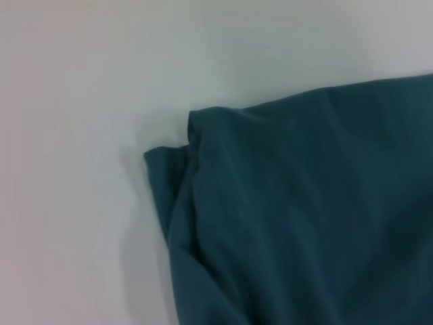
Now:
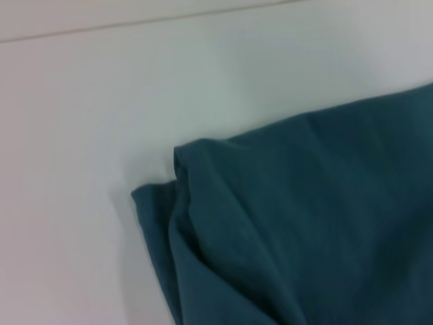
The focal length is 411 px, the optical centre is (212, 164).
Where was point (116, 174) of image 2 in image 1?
[128, 135]
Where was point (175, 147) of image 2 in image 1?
[190, 112]
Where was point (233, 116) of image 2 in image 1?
[248, 87]
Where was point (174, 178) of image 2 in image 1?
[187, 143]
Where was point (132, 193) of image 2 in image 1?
[144, 155]
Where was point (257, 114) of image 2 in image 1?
[272, 87]
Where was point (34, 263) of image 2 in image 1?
[41, 219]
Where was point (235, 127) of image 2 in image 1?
[249, 98]
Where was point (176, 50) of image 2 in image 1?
[193, 14]
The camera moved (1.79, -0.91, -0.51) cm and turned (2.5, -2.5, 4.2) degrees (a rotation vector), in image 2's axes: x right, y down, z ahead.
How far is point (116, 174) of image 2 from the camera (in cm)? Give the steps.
Same point in image 1: (128, 135)
Lens distortion: small
Without the rotation = (128, 135) rotated by (-2.5, 2.5, -4.2) degrees = (145, 159)
Shift in x = 145 − 116 = 29 px
Pixels from centre = 145 − 212 = -67 px
Depth = (focal length × move right − pixels from centre × move ahead) / shift = (411 × 1.79 − (-67) × (-0.51)) / 29 = (735.69 − 34.17) / 29 = 701.52 / 29 = 24.2 cm
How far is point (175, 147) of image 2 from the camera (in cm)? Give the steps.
Same point in image 1: (190, 112)
Lens distortion: small
Without the rotation = (190, 112) rotated by (-2.5, 2.5, -4.2) degrees = (205, 131)
Shift in x = 205 − 175 = 30 px
Pixels from centre = 205 − 212 = -7 px
Depth = (focal length × move right − pixels from centre × move ahead) / shift = (411 × 1.79 − (-7) × (-0.51)) / 30 = (735.69 − 3.57) / 30 = 732.12 / 30 = 24.4 cm
